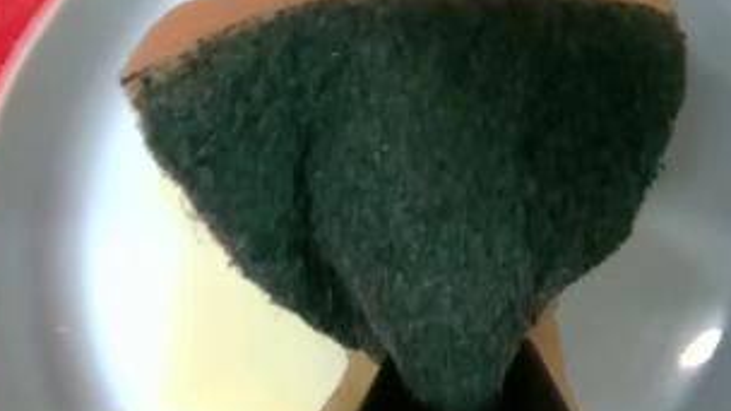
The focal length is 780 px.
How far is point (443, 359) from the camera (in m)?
0.077
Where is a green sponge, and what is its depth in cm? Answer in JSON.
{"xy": [405, 130], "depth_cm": 7.5}
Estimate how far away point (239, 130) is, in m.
0.075
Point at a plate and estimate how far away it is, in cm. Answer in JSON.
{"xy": [143, 378], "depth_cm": 15.7}
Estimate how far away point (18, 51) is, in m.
0.135
